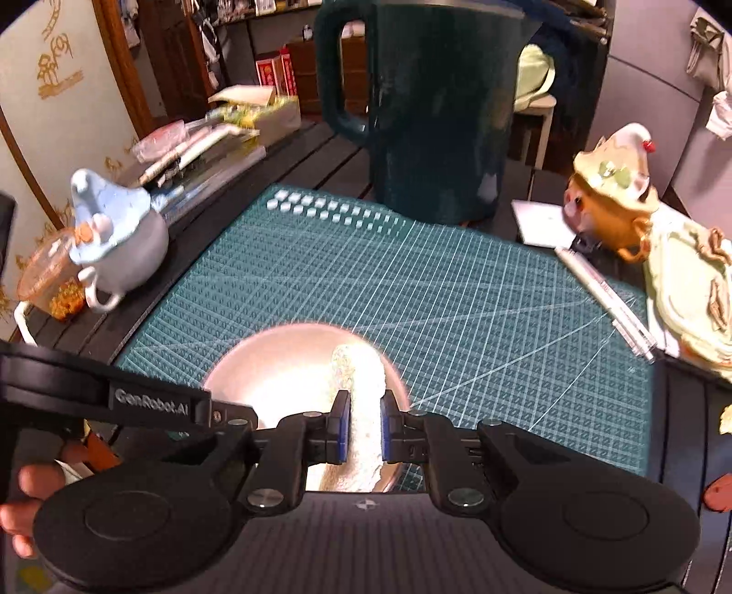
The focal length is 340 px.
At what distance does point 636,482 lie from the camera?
48 millimetres

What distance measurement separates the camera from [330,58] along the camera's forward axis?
0.264 metres

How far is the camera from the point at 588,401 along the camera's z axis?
0.698ft

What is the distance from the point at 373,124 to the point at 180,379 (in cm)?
29.7

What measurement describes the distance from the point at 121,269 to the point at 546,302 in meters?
0.401

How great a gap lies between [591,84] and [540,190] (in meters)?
1.220

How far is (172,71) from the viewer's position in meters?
1.663

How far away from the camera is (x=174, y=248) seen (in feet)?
1.128

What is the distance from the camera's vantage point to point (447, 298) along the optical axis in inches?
10.91

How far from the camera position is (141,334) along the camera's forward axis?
10.78 inches

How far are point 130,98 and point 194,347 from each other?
70.38 inches

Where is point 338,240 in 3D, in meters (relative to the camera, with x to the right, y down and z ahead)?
(-0.028, -0.077, 0.325)

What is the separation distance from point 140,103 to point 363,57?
3.903 ft

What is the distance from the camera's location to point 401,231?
327 millimetres

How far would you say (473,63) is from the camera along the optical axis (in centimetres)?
20.4

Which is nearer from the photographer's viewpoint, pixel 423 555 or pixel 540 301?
pixel 423 555

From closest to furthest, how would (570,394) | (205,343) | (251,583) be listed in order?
(251,583), (570,394), (205,343)

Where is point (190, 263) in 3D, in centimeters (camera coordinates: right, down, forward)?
(-19.1, -6.0, 32.7)

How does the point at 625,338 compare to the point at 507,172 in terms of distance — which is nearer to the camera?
the point at 625,338

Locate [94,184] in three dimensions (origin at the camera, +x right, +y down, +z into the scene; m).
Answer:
(-0.260, -0.129, 0.227)

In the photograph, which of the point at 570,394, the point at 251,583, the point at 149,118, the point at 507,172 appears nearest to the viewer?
the point at 251,583

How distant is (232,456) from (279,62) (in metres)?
2.191

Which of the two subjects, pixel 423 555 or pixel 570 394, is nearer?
pixel 423 555
